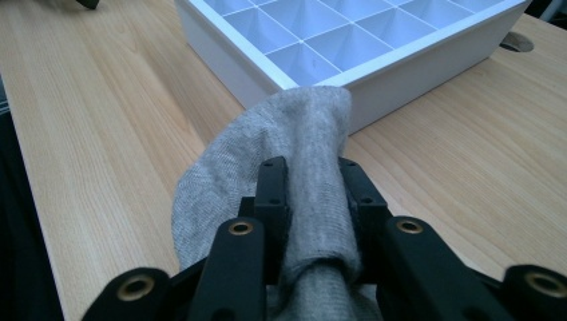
Operator: Compute the depth difference, point (484, 159) minus point (384, 64). Tell me briefly.
Robot: Roughly 59 millimetres.
Operator: Compute the depth difference, point (458, 71) minus point (527, 146). Tell me briefly.
Robot: Roughly 48 millimetres.
Operator: Tell me how far into the scene point (314, 19) sits, measured from the camera. Tell me briefly.
Robot: Maybe 304 millimetres.
Operator: I'd like to know the distance between point (384, 64) and point (108, 115). Tell me briefly.
Robot: Around 240 millimetres, point to point.
Operator: Find the distance between point (108, 115) and the camera. Tell me briefly.
Robot: 265 millimetres or so.
Operator: Along the viewing direction, how far away is point (420, 91)? Tell me briefly.
Robot: About 282 millimetres.
